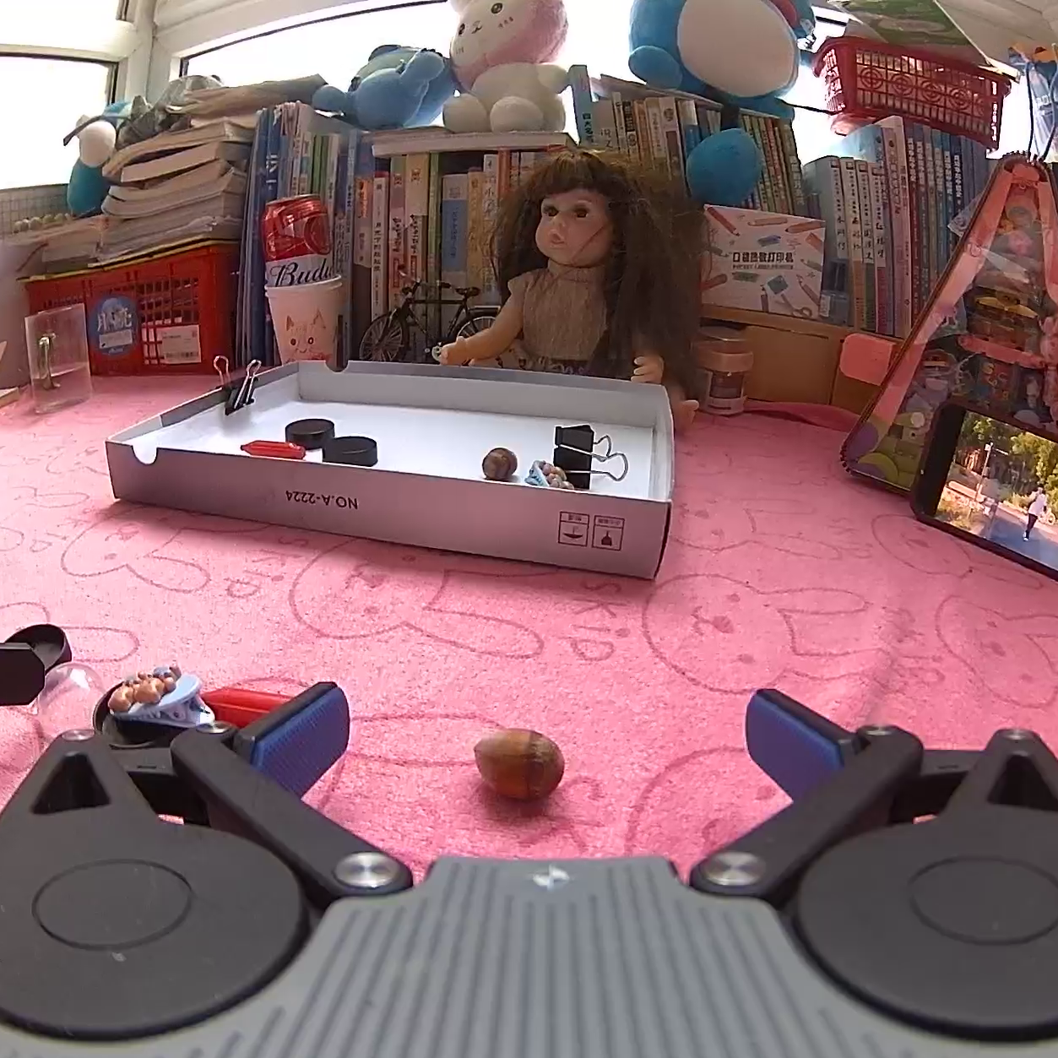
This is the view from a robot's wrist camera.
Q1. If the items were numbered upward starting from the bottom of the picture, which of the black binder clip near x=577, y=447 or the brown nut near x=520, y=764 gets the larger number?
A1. the black binder clip

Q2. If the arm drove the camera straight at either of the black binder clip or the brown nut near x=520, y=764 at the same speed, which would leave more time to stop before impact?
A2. the black binder clip

